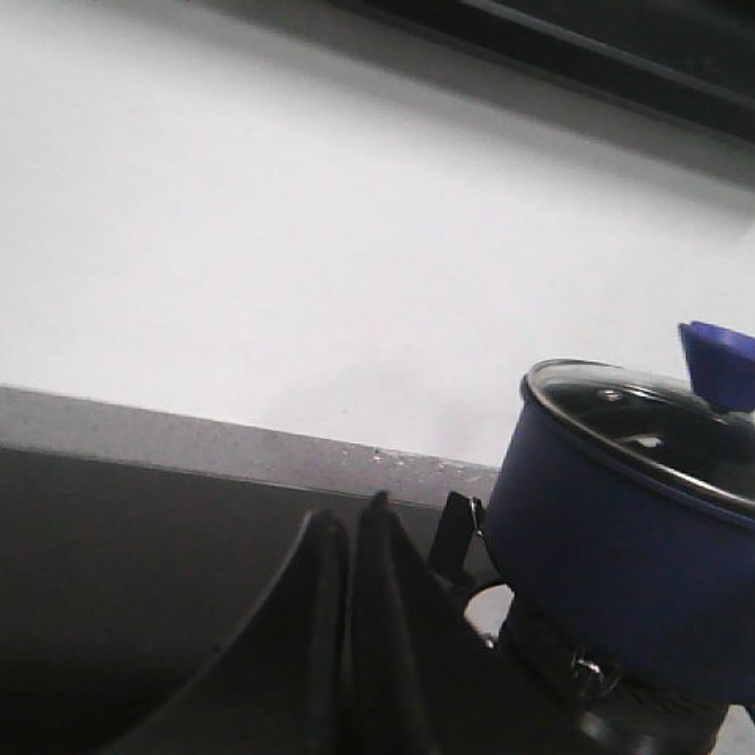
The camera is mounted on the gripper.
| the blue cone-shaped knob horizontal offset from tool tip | 16.8 centimetres right |
